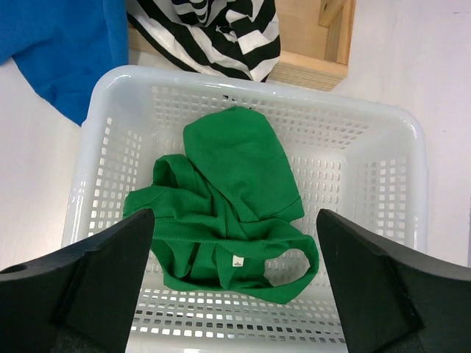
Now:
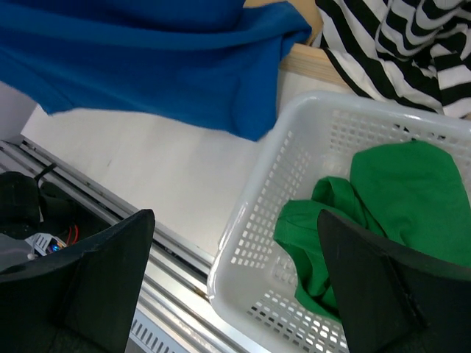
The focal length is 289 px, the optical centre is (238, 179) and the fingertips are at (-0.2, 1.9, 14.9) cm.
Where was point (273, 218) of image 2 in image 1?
[118, 215]
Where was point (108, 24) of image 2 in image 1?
out of view
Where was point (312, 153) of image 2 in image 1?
[141, 134]
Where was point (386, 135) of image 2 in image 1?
[209, 105]
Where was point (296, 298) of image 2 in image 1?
[166, 285]
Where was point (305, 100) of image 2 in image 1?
[116, 80]
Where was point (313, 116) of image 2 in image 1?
[132, 95]
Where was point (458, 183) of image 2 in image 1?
[274, 139]
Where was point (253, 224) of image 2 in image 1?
[97, 222]
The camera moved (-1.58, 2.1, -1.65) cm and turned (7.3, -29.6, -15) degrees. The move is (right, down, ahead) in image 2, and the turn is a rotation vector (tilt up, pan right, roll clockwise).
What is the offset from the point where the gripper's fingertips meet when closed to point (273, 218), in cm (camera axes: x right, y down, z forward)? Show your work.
In image 1: (118, 215)
Lens distortion: small
With the camera's turn undone = (118, 215) rotated by (-7.3, 29.6, 15) degrees = (262, 238)
Shift in y = 238 - 218 = 20 px
Pixels from centre = 238 - 179 = 59 px
Depth = (focal length * move down - pixels from centre * move ahead) / shift = (289 * 2.1 - 59 * (-1.65)) / 20 = (606.9 - (-97.35)) / 20 = 704.25 / 20 = 35.2 cm
Right of the camera = (x - centre x) * depth / focal length = (273 - 238) * 35.2 / 289 = 4.3 cm
Down from the camera = (y - centre y) * depth / focal length = (218 - 179) * 35.2 / 289 = 4.8 cm
From the fingertips = (right, down, depth) - fingertips = (4.3, 4.8, 35.2) - (-0.2, 1.9, 14.9) = (4.5, 2.9, 20.3) cm
Between the fingers? no
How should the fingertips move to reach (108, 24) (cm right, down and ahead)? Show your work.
In image 1: out of view, so can't triangulate
Estimated depth: about 25.1 cm
Right of the camera: about -11.5 cm
Down from the camera: about -13.7 cm
From the fingertips = (right, down, depth) - fingertips = (-11.5, -13.7, 25.1) - (-0.2, 1.9, 14.9) = (-11.3, -15.6, 10.2) cm
Between the fingers? no
